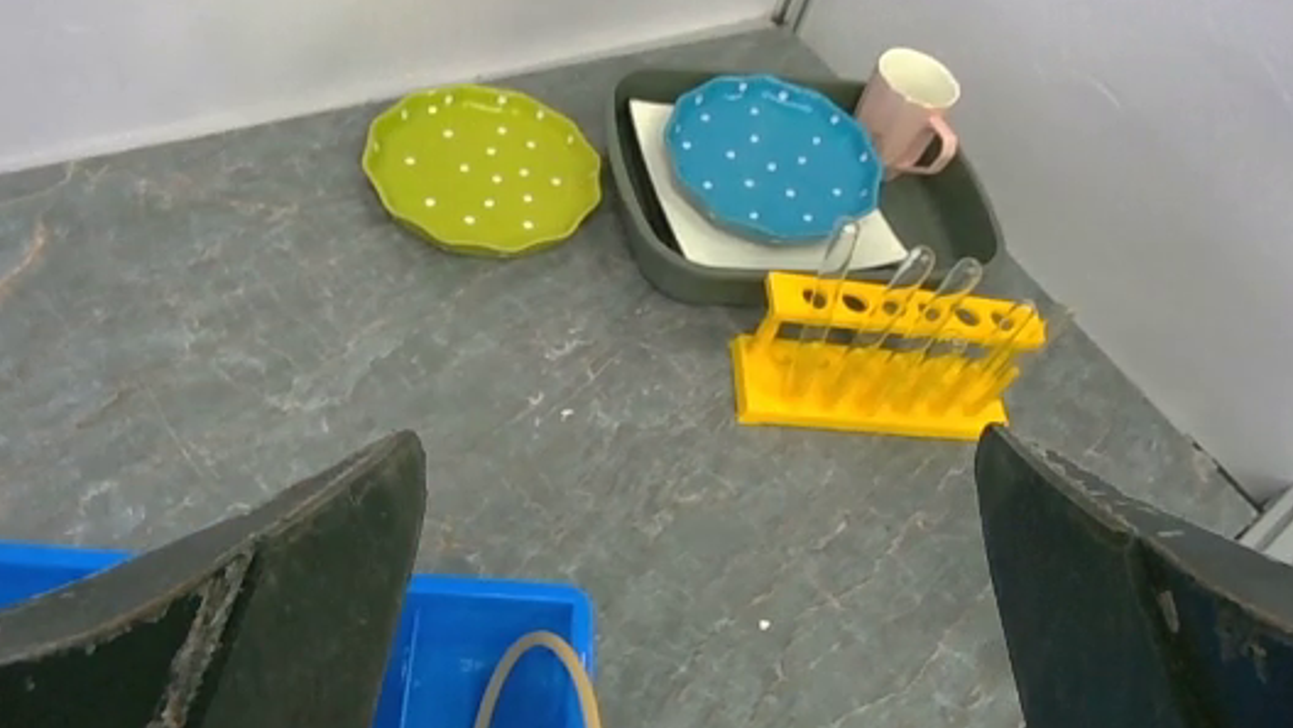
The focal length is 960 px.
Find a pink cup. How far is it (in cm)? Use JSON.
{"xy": [904, 104], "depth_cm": 87.9}
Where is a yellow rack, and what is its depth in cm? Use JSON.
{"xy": [899, 366], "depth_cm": 75.1}
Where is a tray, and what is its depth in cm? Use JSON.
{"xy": [936, 209], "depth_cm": 95.0}
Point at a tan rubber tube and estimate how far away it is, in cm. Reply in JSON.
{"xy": [539, 638], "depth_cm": 51.7}
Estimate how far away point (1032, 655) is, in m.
0.122
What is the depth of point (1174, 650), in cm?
8.5
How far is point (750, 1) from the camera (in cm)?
109.3
